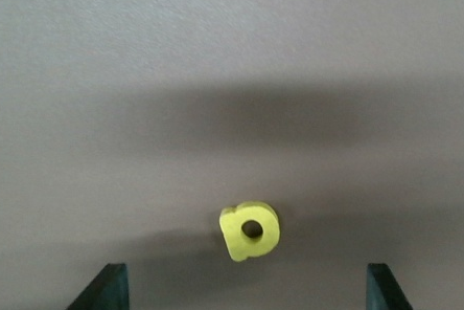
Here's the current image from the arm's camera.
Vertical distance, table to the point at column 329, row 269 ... 0.0 cm
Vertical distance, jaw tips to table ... 2.8 cm
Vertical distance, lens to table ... 18.1 cm
